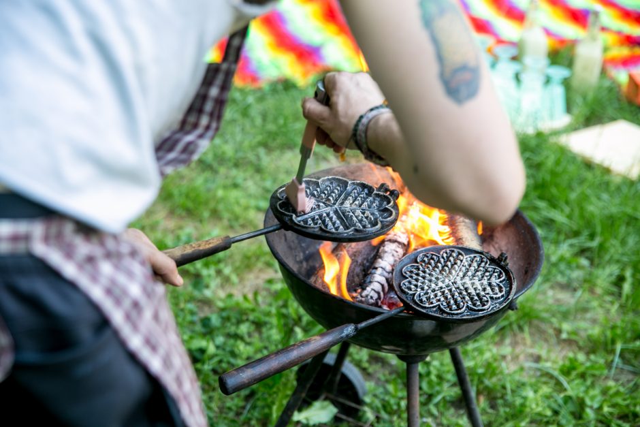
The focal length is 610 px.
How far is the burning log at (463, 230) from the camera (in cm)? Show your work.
Edges: (449, 215), (481, 249)
Real size across the line of sight ≈ 19.1 cm
Size in pixels = √((481 − 449)² + (249 − 215)²) = 47 px
Depth = focal length × real size ÷ size in pixels = 610 × 19.1 ÷ 47 = 247.9 cm
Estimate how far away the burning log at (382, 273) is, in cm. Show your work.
Edges: (401, 230), (365, 304)
Real size across the line of sight ≈ 31.1 cm
Size in pixels = √((401 − 365)² + (304 − 230)²) = 82 px
Depth = focal length × real size ÷ size in pixels = 610 × 31.1 ÷ 82 = 231.4 cm
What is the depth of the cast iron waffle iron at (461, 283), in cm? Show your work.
Edges: (393, 283), (515, 283)
Real size across the line of sight ≈ 39.5 cm
Size in pixels = 515 − 393 = 122 px
Depth = focal length × real size ÷ size in pixels = 610 × 39.5 ÷ 122 = 197.5 cm
